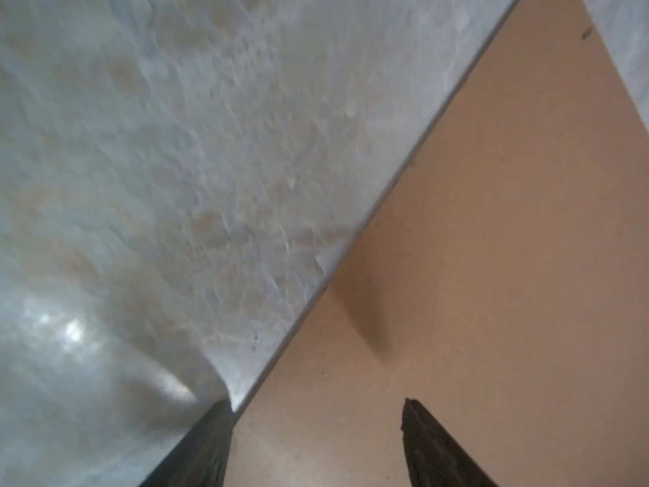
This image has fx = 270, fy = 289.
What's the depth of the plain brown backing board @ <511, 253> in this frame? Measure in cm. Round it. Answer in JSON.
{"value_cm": 13}
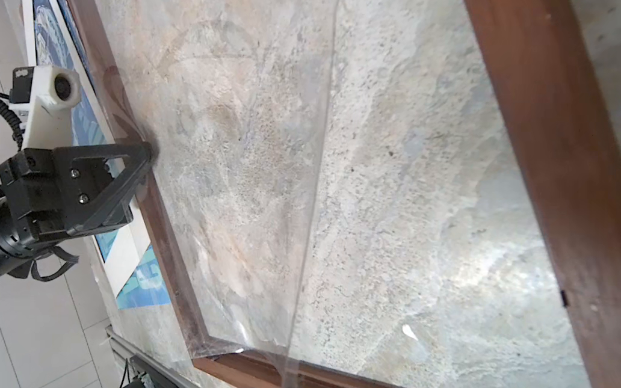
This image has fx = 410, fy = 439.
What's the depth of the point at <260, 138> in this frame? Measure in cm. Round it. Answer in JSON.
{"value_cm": 21}
